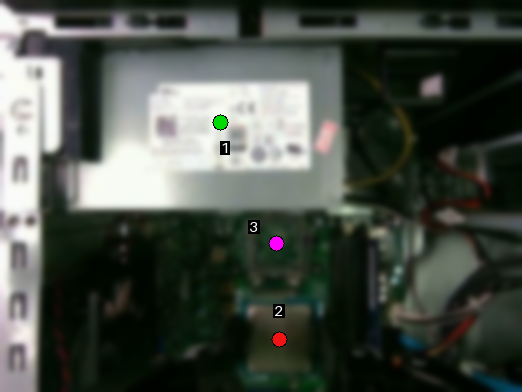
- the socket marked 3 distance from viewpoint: 0.297 meters.
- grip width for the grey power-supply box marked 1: 0.079 meters.
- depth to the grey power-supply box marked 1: 0.156 meters.
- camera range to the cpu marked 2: 0.151 meters.
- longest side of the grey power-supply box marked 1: 0.116 meters.
